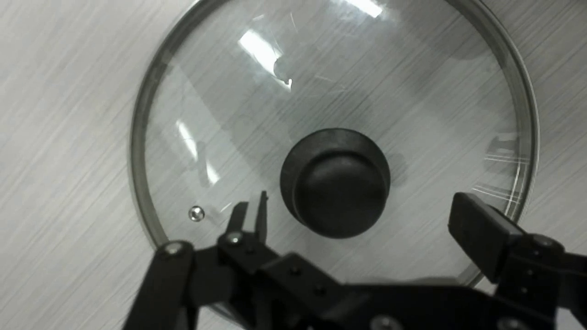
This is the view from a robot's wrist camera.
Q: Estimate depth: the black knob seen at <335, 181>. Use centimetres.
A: 15.6 centimetres
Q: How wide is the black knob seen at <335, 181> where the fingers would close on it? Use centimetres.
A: 5.4 centimetres
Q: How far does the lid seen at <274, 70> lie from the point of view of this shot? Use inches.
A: 8.1 inches
